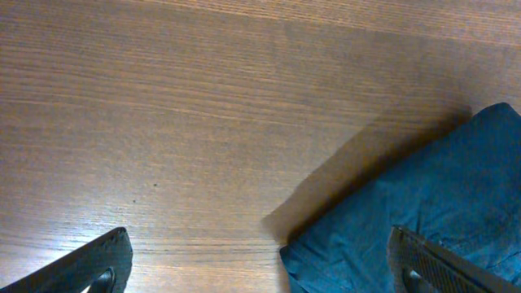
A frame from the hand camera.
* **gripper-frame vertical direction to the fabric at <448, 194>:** down
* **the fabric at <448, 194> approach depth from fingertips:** 5.4 in
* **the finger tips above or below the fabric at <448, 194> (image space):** below
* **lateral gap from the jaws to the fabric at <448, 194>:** 7.1 in right
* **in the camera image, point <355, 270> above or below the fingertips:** below
